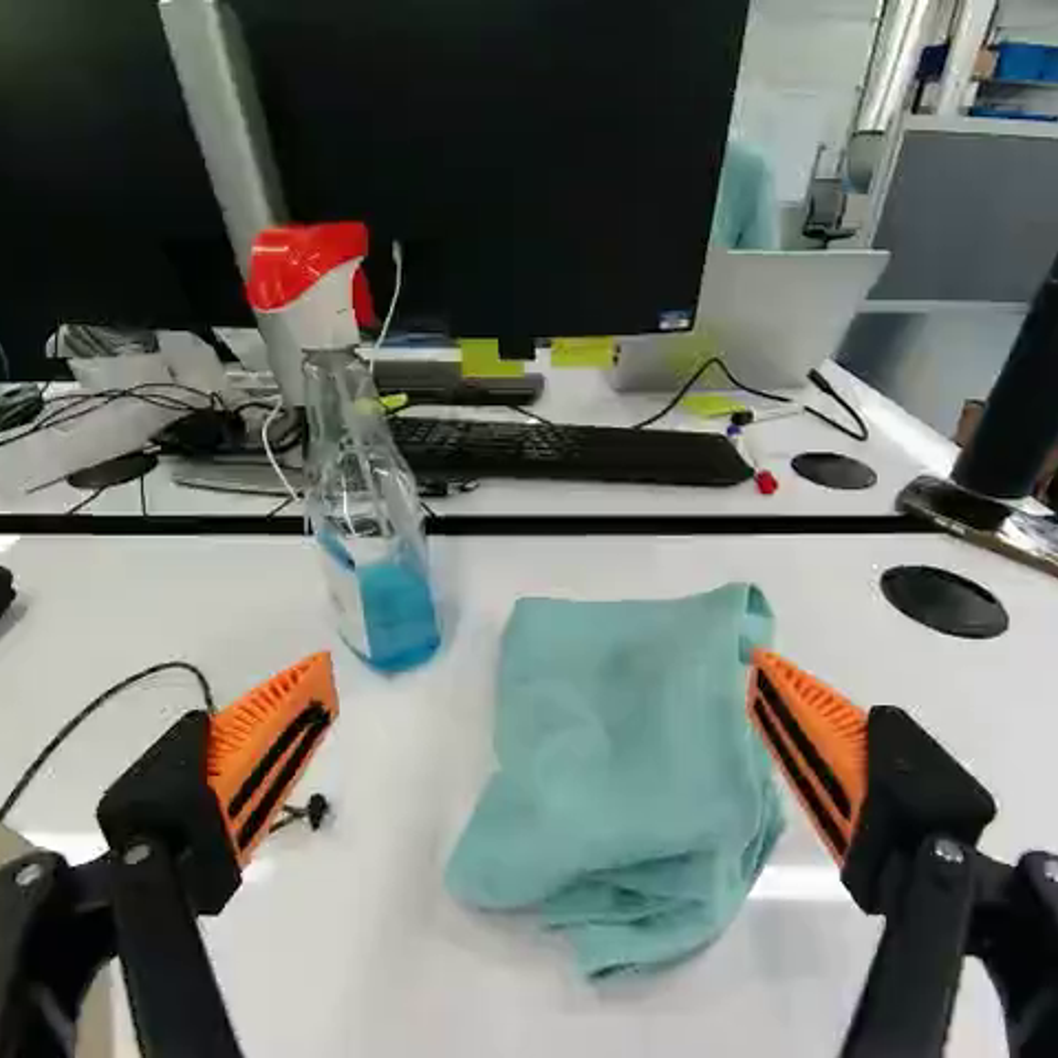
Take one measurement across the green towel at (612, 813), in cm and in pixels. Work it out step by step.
Real size ≈ 21.9 cm
Endpoints: (601, 603), (621, 970)
Apparent size = sqrt((621 - 601)^2 + (970 - 603)^2) = 368 px
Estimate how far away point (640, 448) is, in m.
0.601
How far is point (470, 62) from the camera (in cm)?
41.9
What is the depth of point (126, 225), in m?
0.461
